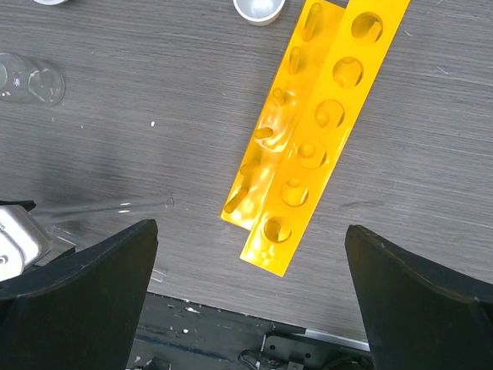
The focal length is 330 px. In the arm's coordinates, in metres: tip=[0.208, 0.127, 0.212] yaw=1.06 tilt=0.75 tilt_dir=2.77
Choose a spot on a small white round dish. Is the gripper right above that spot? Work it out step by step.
Small white round dish: pixel (259, 4)
Going straight down, the gripper lands at: (269, 194)
Error right in the image ≈ -0.019 m
Error up in the image ≈ 0.171 m
Image right, in the arm's axes = (cos(yaw), sin(yaw)) = (cos(1.06), sin(1.06)) = (0.489, 0.872)
Image up, in the arm's axes = (-sin(yaw), cos(yaw)) = (-0.872, 0.489)
Move = error right × image right + error up × image up = -0.019 × (0.489, 0.872) + 0.171 × (-0.872, 0.489) = (-0.158, 0.067) m
Goal = tip + move = (0.208, 0.127) + (-0.158, 0.067) = (0.050, 0.194) m
Distance to move = √((-0.158)² + 0.067²) = 0.172 m
Lined up (within 0.02 m)? 0.172 ≥ 0.02, so no
